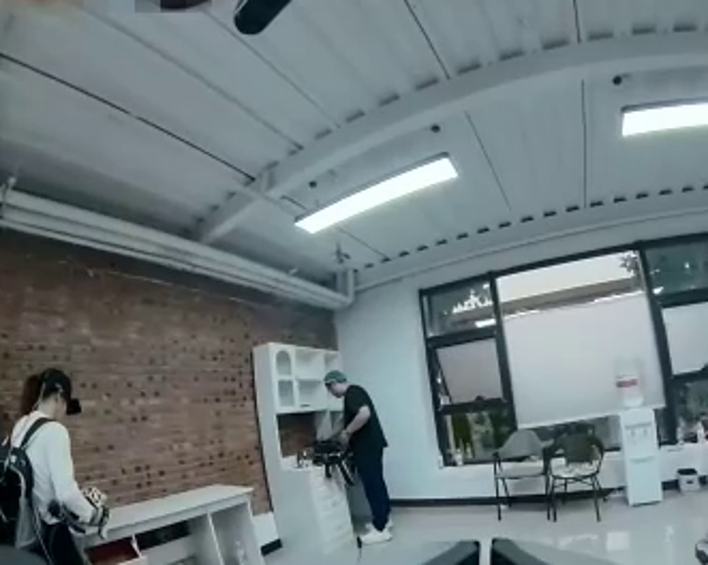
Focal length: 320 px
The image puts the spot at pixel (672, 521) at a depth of 1.01 m.
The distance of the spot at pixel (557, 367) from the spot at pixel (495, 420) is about 0.89 m.
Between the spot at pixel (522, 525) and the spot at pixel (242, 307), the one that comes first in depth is the spot at pixel (522, 525).
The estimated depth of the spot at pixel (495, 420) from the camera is 2.94 m.
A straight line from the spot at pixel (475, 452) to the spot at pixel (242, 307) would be 2.84 m long.
